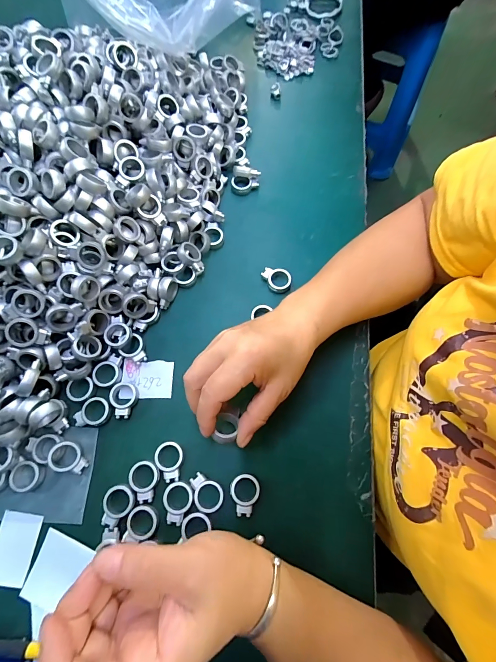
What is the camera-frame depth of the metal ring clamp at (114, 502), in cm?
27.7
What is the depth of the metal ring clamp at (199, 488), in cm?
28.0
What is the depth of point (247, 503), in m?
0.28
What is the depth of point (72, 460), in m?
0.28
